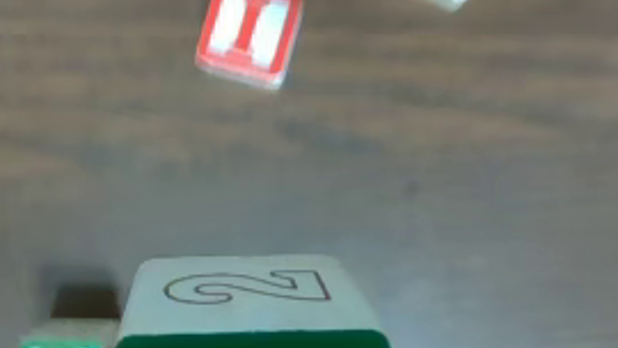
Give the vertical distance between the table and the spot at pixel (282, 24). 30 millimeters.
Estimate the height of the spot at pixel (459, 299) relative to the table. 0 millimeters.
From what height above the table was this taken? 283 millimeters.
